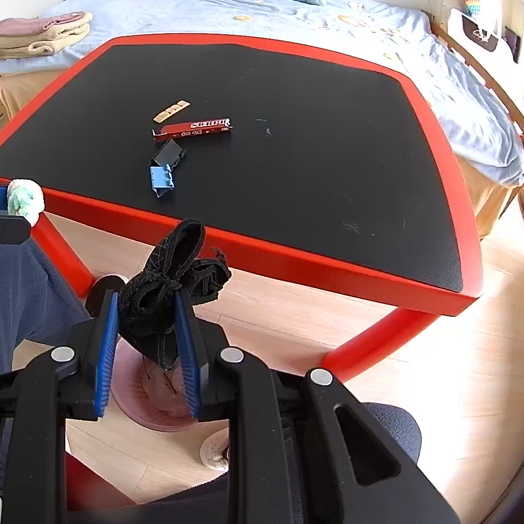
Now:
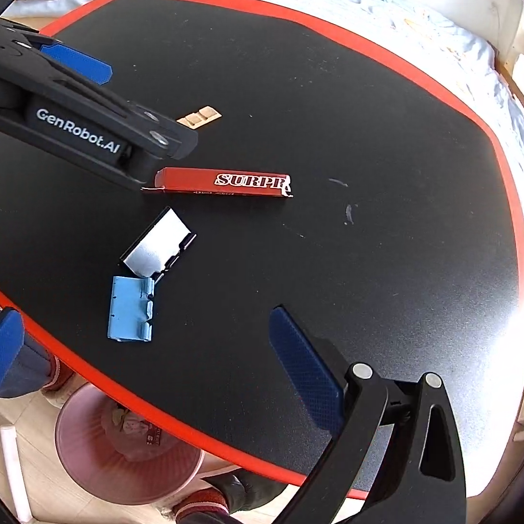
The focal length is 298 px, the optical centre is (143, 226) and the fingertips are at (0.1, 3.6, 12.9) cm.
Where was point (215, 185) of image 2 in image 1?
[191, 128]
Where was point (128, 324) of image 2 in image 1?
[162, 182]
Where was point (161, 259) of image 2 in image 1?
[171, 159]
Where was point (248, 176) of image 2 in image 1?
[207, 121]
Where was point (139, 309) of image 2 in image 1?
[165, 177]
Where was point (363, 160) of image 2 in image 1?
[279, 108]
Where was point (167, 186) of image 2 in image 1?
[167, 132]
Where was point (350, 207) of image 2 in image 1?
[269, 129]
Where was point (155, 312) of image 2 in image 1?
[173, 179]
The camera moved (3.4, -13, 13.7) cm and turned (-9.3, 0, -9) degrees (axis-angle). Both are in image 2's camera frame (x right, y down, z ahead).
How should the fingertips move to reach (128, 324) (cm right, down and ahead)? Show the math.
Same point in image 1: (162, 182)
Lens distortion: small
Without the rotation = (162, 182) rotated by (9.3, 0, 9) degrees = (174, 135)
Shift in y = 135 - 324 = -189 px
Pixels from centre = 135 - 226 = -91 px
Depth = (focal length * move down - pixels from centre * move ahead) / shift = (298 * (-13) - (-91) * 13.7) / (-189) = (-3874 - (-1246.7)) / (-189) = -2627.3 / (-189) = 13.9 cm
Right of the camera ≈ -0.7 cm
Down from the camera ≈ 4.8 cm
From the fingertips = (right, down, depth) - fingertips = (-0.7, 4.8, 13.9) - (0.1, 3.6, 12.9) = (-0.8, 1.2, 1.0) cm
Between the fingers? maybe
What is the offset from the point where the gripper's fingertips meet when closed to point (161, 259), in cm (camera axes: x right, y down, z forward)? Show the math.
Same point in image 1: (171, 159)
Lens distortion: small
Without the rotation = (171, 159) rotated by (9.3, 0, 9) degrees = (187, 112)
Shift in y = 112 - 259 = -147 px
Pixels from centre = 112 - 226 = -114 px
Depth = (focal length * move down - pixels from centre * move ahead) / shift = (298 * (-13) - (-114) * 13.7) / (-147) = (-3874 - (-1561.8)) / (-147) = -2312.2 / (-147) = 15.7 cm
Right of the camera = (x - centre x) * depth / focal length = (161 - 143) * 15.7 / 298 = 0.9 cm
Down from the camera = (y - centre y) * depth / focal length = (259 - 226) * 15.7 / 298 = 1.7 cm
From the fingertips = (right, down, depth) - fingertips = (0.9, 1.7, 15.7) - (0.1, 3.6, 12.9) = (0.8, -1.9, 2.8) cm
Between the fingers? no
